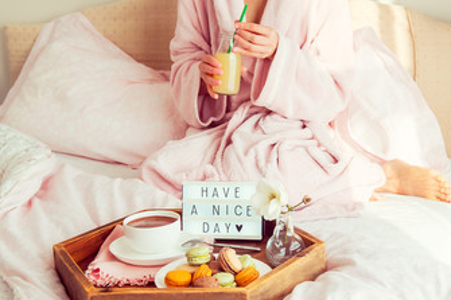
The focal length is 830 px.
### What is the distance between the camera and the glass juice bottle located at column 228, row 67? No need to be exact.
193 cm

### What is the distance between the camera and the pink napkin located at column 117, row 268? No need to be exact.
144 cm

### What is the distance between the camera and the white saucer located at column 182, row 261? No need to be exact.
145 cm

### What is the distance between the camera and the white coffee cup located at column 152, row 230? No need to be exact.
145 cm

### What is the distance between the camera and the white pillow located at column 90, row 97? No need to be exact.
247 cm

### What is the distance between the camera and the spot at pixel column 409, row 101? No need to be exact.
227 cm

